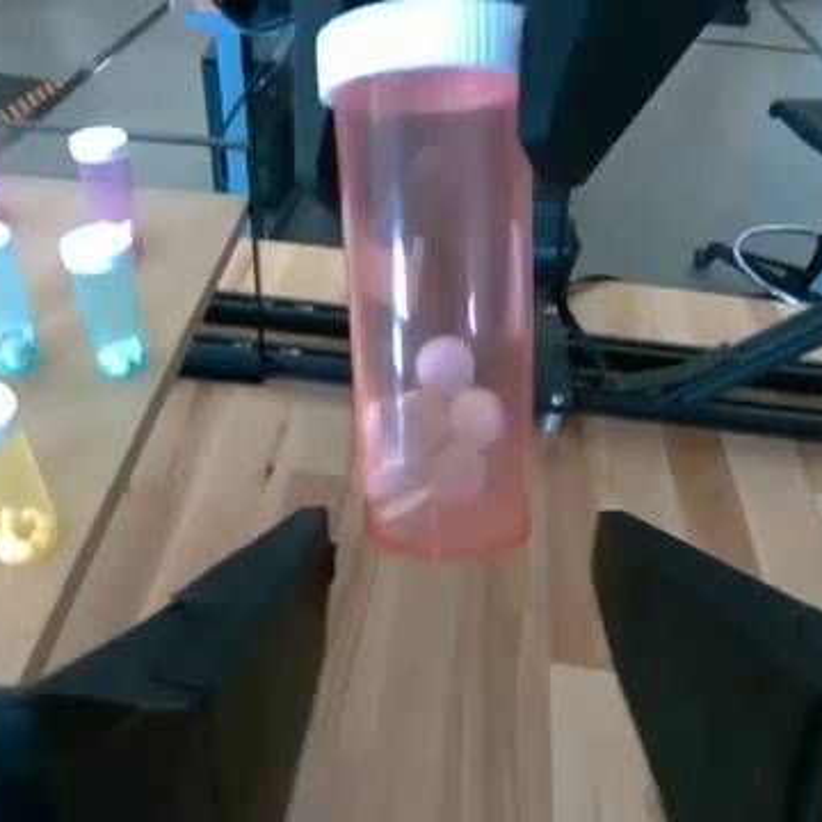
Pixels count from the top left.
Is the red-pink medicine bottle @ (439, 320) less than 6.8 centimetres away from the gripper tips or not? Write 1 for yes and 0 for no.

1

